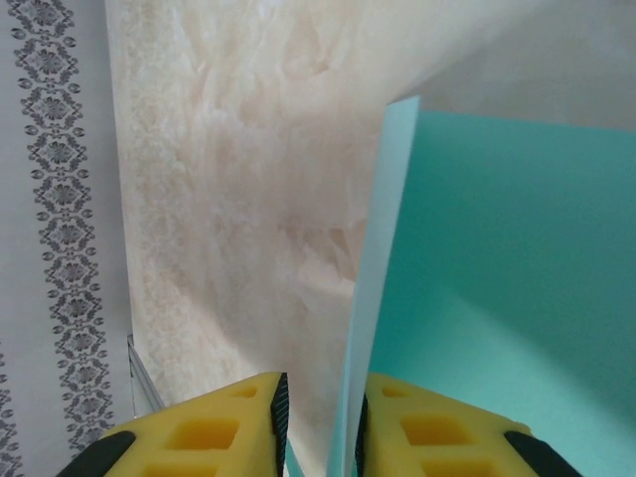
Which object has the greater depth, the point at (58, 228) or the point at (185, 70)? The point at (58, 228)
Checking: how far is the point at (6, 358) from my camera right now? 56.6 cm
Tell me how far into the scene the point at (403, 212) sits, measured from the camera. 12.7 cm
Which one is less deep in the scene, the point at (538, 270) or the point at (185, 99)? The point at (538, 270)
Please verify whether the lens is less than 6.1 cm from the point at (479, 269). No
